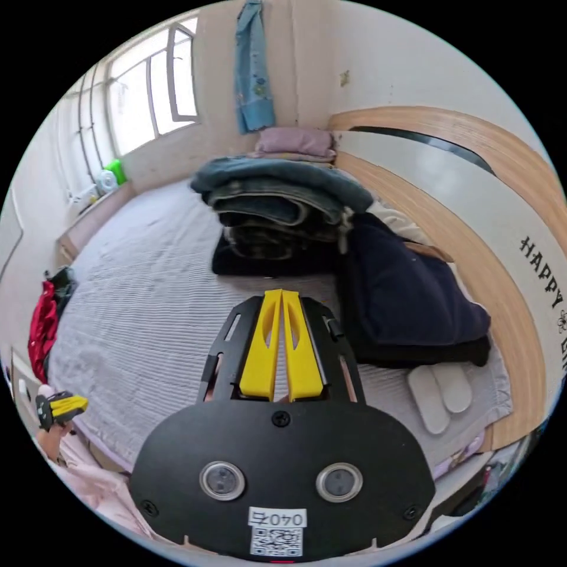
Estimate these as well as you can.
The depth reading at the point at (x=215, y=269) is 38 cm.
